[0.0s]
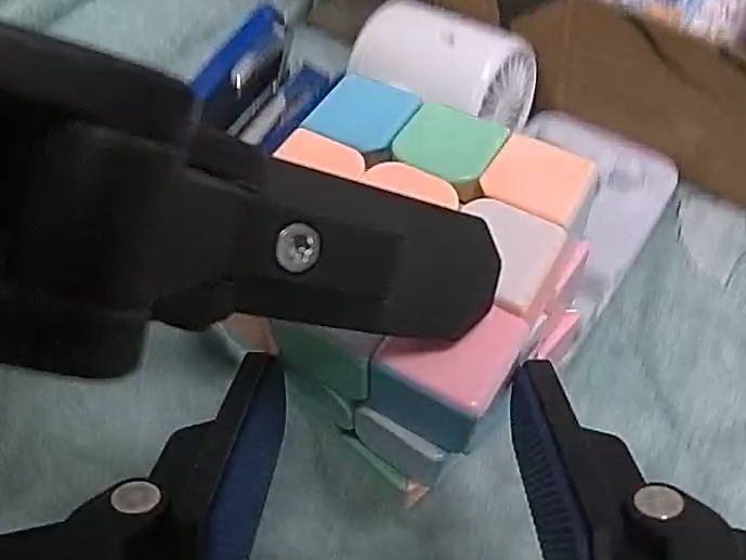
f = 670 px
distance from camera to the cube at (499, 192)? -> 5 inches
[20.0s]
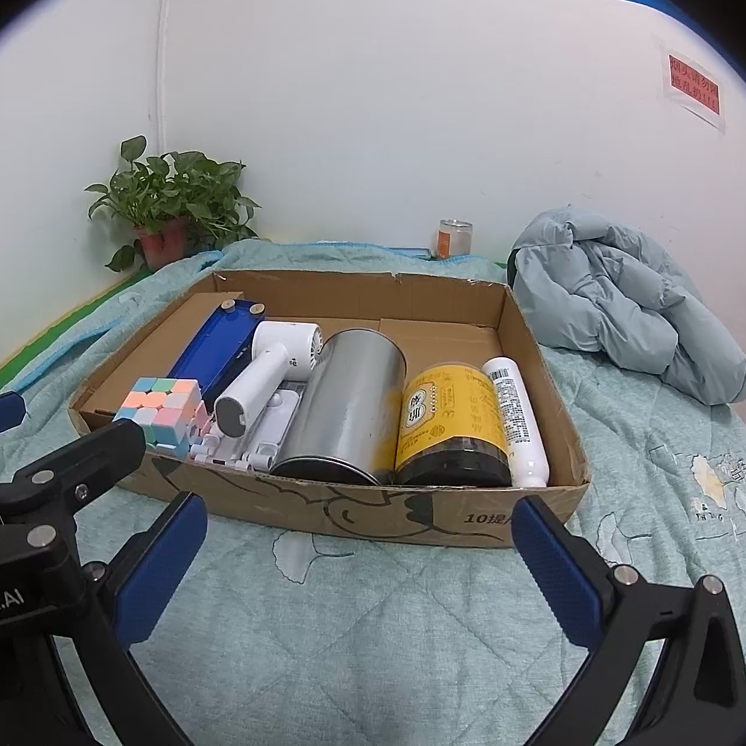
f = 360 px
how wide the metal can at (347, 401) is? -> 3 inches
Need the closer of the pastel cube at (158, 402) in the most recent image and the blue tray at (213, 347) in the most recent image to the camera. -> the pastel cube
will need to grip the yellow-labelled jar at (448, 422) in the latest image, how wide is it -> 3 inches
